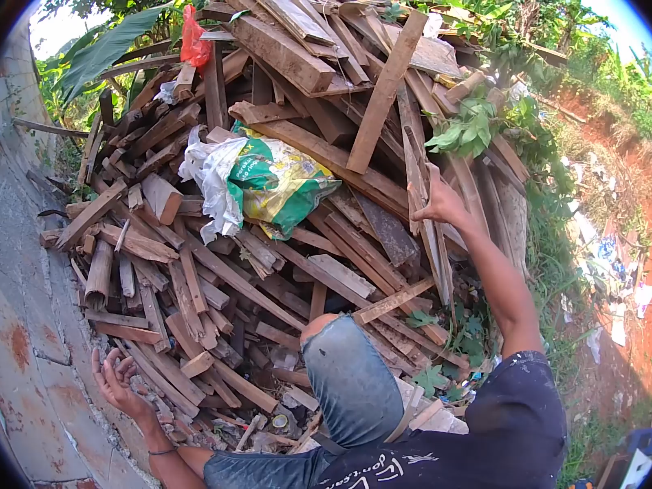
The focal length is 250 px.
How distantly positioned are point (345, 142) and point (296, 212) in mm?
271

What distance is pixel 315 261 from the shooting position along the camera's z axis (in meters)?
0.908

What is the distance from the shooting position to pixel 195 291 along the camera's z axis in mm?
805

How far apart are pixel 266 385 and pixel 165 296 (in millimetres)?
650

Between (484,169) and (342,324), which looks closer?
(342,324)

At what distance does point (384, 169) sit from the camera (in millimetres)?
843

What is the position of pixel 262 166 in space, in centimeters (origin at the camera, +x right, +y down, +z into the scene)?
(-17.5, -21.4, 65.4)

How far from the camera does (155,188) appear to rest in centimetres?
75.5

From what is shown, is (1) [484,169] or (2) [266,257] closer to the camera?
(2) [266,257]

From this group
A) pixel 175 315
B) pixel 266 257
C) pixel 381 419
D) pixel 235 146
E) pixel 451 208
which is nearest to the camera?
pixel 381 419

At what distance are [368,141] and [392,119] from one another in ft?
0.437

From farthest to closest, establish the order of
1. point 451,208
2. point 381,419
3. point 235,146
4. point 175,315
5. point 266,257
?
1. point 175,315
2. point 266,257
3. point 235,146
4. point 451,208
5. point 381,419

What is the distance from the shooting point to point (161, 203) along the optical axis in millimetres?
659

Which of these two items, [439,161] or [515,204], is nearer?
[439,161]

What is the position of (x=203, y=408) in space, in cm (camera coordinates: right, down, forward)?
(-57.9, 75.6, 87.5)

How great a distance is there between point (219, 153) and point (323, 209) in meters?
0.424

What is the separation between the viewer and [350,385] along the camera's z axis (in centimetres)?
31.9

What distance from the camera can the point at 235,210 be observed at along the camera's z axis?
68.4 cm

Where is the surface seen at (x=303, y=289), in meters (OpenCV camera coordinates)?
(-0.113, 0.223, 1.233)

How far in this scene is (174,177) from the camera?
95.1cm

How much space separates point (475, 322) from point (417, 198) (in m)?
0.785

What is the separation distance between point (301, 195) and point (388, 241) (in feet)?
1.079

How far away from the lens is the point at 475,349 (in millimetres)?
939
